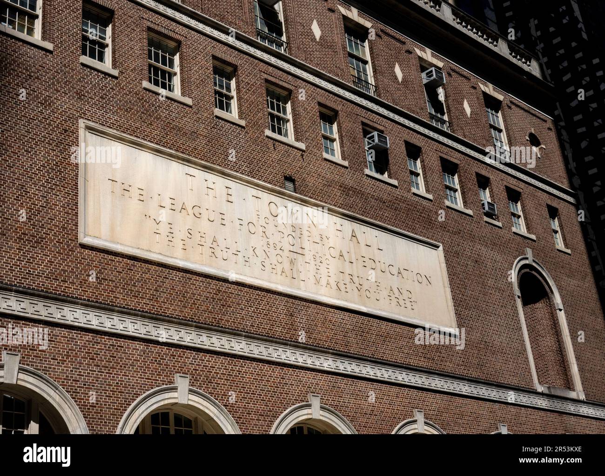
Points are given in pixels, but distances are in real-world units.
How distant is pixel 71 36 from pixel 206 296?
25.1 feet

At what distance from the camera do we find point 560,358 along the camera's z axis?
1247 inches

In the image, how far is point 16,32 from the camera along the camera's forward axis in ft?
63.0

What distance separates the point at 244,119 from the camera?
942 inches

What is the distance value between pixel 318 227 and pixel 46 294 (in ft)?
31.1

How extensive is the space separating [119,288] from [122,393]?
2.50 metres

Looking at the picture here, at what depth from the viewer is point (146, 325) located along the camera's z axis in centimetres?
1869

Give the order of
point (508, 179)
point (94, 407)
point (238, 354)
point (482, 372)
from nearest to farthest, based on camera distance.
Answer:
point (94, 407) → point (238, 354) → point (482, 372) → point (508, 179)

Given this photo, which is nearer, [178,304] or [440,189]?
[178,304]

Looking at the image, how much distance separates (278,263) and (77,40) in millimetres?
8106

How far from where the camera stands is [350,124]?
27531mm

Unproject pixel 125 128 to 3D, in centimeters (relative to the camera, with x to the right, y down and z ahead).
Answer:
(-461, -285, 2047)

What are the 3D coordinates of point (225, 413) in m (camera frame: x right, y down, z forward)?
(-1.90, 4.32, 19.34)

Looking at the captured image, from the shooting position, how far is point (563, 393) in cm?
3017

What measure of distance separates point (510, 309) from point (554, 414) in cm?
417

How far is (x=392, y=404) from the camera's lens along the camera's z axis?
2362 centimetres

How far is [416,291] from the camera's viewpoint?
86.6ft

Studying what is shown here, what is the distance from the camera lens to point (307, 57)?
27.4m

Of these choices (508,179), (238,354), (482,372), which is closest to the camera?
(238,354)

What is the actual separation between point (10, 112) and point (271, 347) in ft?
29.0

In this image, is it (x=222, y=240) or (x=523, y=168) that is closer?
(x=222, y=240)

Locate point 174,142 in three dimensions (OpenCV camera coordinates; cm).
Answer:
(-350, -262, 2150)

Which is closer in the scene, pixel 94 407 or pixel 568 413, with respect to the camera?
pixel 94 407
